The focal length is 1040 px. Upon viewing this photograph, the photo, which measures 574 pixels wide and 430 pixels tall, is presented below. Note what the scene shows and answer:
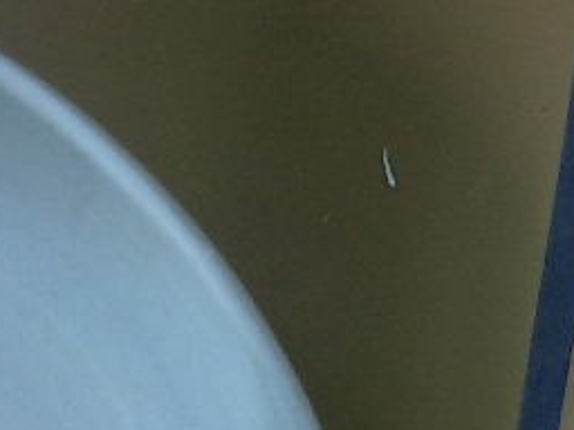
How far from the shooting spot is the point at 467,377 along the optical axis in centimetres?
23.4

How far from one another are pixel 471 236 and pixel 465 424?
0.144 ft

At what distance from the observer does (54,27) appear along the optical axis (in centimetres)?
21.0

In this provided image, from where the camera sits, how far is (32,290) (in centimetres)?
15.8

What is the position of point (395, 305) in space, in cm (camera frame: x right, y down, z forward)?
(2.4, 2.0, 22.9)

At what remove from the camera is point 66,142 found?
15.2 centimetres

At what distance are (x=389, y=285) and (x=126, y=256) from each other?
0.286ft

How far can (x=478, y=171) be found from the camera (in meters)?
0.23

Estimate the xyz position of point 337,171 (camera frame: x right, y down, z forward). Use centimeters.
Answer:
(1.1, -0.9, 22.1)

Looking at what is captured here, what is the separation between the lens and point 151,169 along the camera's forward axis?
217 millimetres

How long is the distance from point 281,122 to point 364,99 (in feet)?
0.06

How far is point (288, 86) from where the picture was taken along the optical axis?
0.711ft

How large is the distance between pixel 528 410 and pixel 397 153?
0.07 meters

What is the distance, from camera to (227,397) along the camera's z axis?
0.501 feet

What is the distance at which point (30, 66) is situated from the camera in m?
0.21

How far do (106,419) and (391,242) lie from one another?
0.280 feet

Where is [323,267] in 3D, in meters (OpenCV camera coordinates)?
(0.008, 0.011, 0.225)

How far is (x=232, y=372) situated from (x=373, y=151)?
83 millimetres
